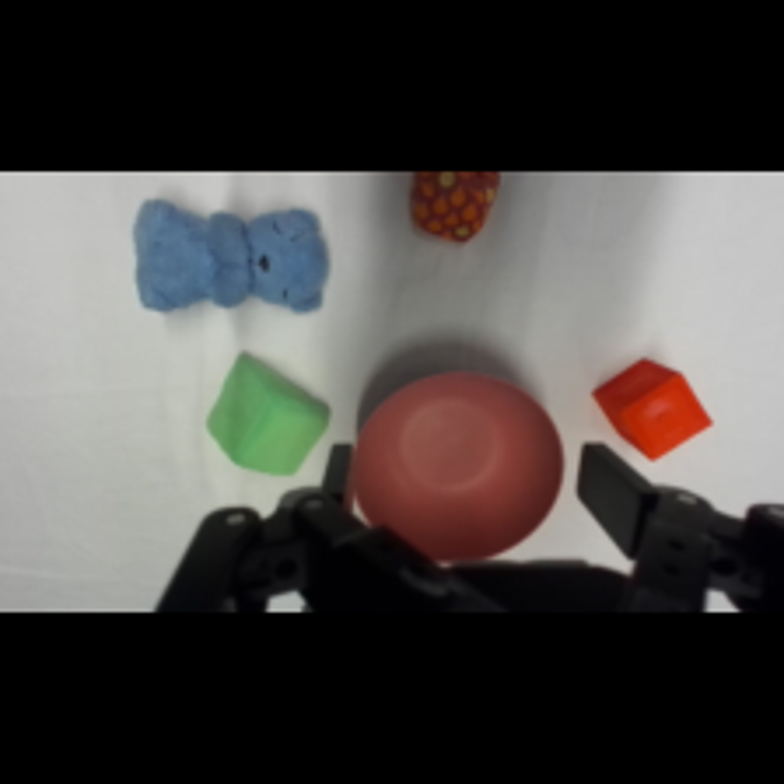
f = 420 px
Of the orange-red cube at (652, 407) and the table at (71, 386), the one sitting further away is the table.
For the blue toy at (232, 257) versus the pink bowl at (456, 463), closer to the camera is the blue toy.
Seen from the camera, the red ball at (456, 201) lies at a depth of 302 mm.
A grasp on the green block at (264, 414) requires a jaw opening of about 94 mm.
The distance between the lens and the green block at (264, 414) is 356 mm.
